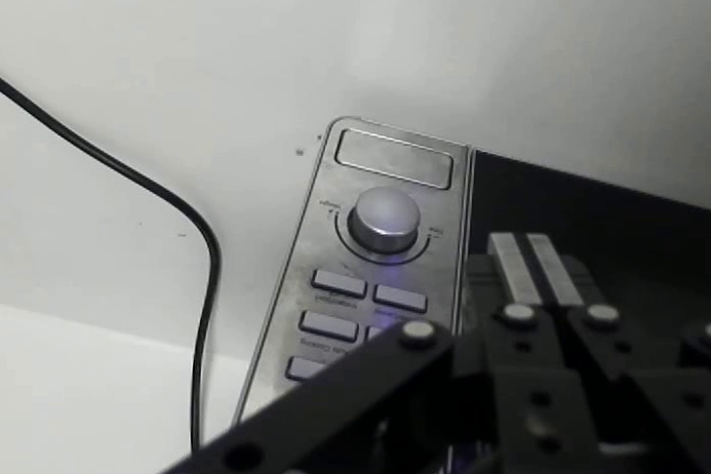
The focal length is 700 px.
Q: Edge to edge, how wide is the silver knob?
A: around 3.2 centimeters
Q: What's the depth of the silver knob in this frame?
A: around 31.6 centimeters
